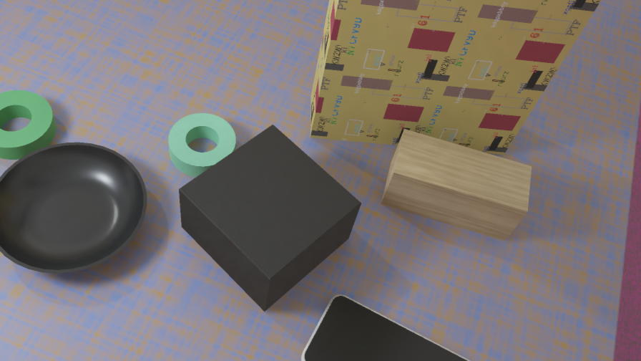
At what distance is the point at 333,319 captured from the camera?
56.1 centimetres

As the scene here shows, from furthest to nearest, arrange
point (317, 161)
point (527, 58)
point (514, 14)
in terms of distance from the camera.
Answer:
point (317, 161), point (527, 58), point (514, 14)

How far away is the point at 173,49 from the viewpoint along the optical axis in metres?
0.72

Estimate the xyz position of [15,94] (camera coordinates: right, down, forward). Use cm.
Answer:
(-29.4, -8.2, 63.1)

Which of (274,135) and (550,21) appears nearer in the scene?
(550,21)

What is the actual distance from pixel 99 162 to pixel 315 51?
276mm

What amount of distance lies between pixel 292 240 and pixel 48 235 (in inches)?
8.60

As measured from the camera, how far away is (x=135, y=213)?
1.906 feet

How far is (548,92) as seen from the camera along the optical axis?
2.497ft

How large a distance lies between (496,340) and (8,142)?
18.74 inches

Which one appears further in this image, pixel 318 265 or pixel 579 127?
pixel 579 127

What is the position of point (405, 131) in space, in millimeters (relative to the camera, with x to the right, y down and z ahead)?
(81, -47, 626)

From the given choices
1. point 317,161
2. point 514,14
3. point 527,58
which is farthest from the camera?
point 317,161

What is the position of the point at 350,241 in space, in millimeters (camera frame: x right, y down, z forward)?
(29, 57, 615)

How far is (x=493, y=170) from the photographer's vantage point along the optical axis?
0.61 m

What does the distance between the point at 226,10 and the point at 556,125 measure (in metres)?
0.40

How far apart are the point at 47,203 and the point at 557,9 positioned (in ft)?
1.54

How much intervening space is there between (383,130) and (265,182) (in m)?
0.16

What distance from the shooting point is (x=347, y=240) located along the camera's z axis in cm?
61.5

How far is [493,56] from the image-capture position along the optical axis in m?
0.58

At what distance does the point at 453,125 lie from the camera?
0.66m

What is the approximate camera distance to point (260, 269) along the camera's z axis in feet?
1.69
